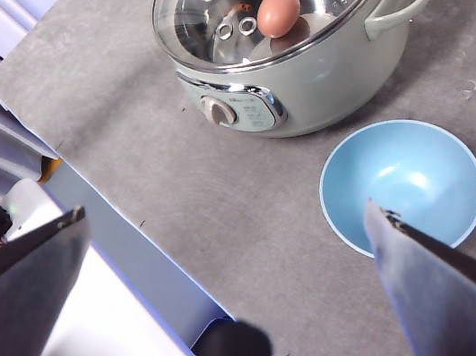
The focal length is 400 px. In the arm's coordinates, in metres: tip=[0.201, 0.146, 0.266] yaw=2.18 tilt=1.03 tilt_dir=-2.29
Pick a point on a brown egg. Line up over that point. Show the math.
Brown egg: at (279, 12)
Going straight down, the gripper lands at: (343, 340)
Offset right in the picture ≈ -0.007 m
Offset up in the picture ≈ 0.295 m
Picture right, in the arm's axes = (cos(yaw), sin(yaw)) = (cos(2.18), sin(2.18)) = (-0.572, 0.820)
Picture up, in the arm's axes = (-sin(yaw), cos(yaw)) = (-0.820, -0.572)
Move = offset right × picture right + offset up × picture up = -0.007 × (-0.572, 0.820) + 0.295 × (-0.820, -0.572) = (-0.238, -0.174) m
Goal = tip + move = (0.201, 0.146) + (-0.238, -0.174) = (-0.037, -0.028) m
Distance to move = √((-0.238)² + (-0.174)²) = 0.295 m
Already lined up (within 0.02 m)? 0.295 ≥ 0.02, so no
